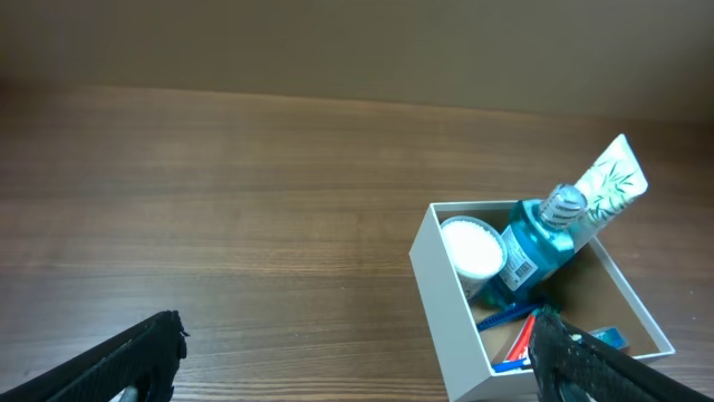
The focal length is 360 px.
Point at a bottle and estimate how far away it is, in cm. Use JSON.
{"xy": [537, 236], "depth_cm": 36.4}
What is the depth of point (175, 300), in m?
0.402
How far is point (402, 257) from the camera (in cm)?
47.6
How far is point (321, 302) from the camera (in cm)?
42.3
